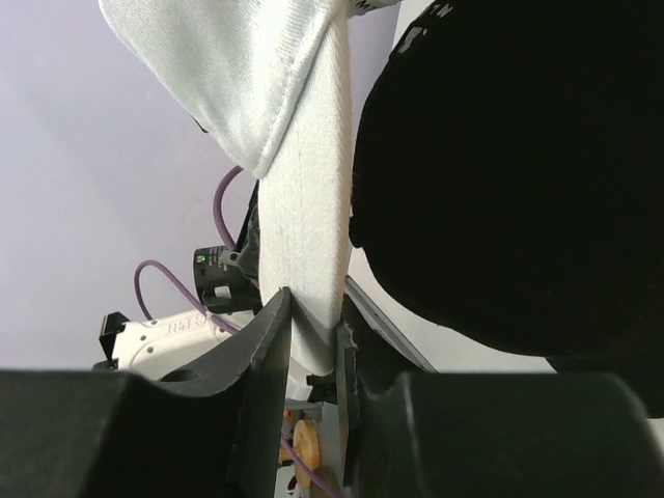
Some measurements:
(1) Give the depth of point (392, 27) relative to the camera.
(A) 0.337 metres
(B) 0.773 metres
(C) 0.510 metres
(D) 1.171 metres
Solution: B
(2) Give the depth of point (65, 237) relative to the camera.
(A) 0.750 metres
(B) 0.245 metres
(C) 0.429 metres
(D) 1.311 metres
Solution: A
(3) Give the depth of point (596, 161) relative to the camera.
(A) 0.188 metres
(B) 0.134 metres
Solution: B
(4) Give the depth of point (543, 249) relative to the camera.
(A) 0.152 metres
(B) 0.071 metres
Solution: A
(5) Give the depth of point (171, 250) relative to the camera.
(A) 0.808 metres
(B) 0.446 metres
Solution: A
